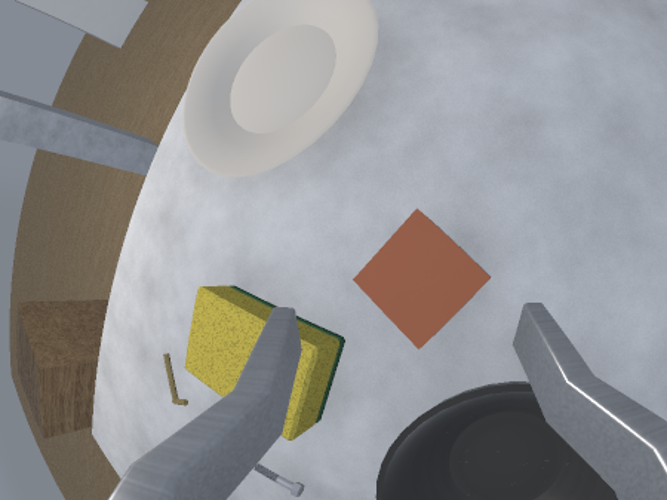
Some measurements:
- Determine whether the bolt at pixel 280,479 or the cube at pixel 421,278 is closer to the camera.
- The cube.
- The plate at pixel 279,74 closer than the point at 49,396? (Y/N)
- Y.
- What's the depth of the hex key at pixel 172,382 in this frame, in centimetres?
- 24.5 cm.
